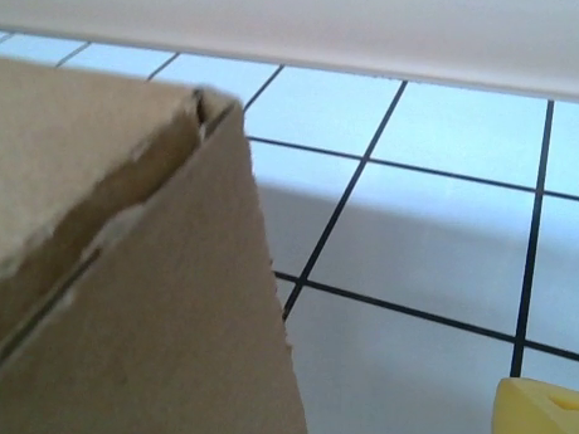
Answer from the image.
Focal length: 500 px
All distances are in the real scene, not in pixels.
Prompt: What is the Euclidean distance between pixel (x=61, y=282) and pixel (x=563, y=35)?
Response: about 0.380 metres

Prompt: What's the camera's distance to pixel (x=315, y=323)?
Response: about 0.221 metres

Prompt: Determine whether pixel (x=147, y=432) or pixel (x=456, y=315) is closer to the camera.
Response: pixel (x=147, y=432)

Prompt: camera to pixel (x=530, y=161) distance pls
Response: about 0.286 metres

